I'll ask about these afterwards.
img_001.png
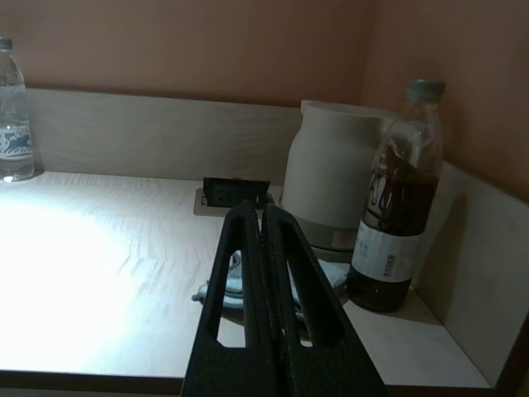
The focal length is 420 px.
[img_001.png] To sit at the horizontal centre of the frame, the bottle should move left.
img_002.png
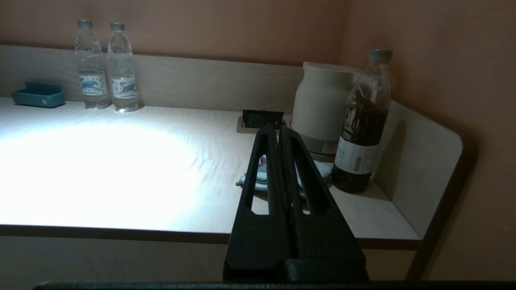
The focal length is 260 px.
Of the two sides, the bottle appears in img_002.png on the right.
